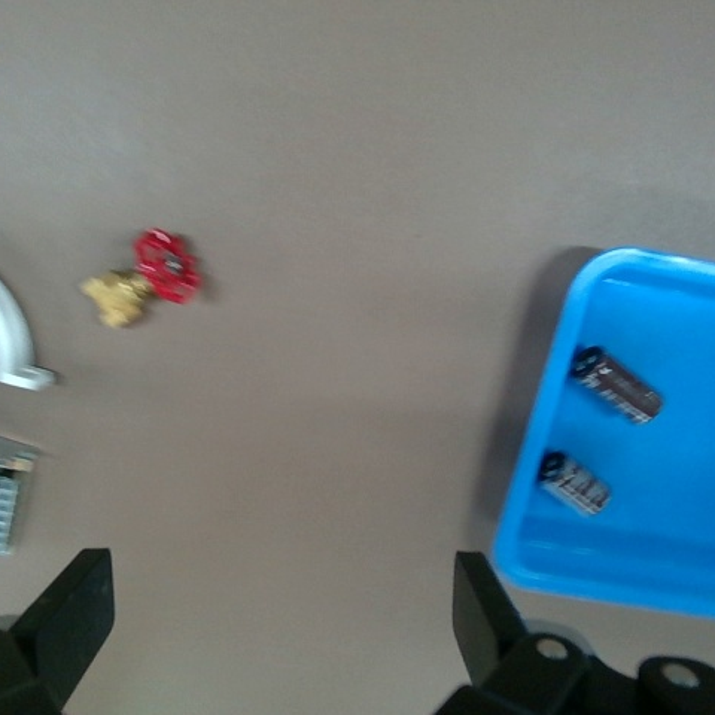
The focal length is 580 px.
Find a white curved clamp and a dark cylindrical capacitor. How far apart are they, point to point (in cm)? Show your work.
White curved clamp: pixel (11, 346), depth ≈ 40.0 cm
Dark cylindrical capacitor: pixel (593, 368), depth ≈ 39.9 cm
Difference in the image plane ≈ 40.5 cm
Depth difference = 40.0 − 39.9 = 0.1 cm
Straight-line distance = √(difference in the image plane² + depth difference²) = √(40.5² + 0.1²) = 40.5 cm
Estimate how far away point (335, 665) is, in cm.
49.4
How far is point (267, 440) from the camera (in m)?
0.441
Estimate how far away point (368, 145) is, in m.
0.388
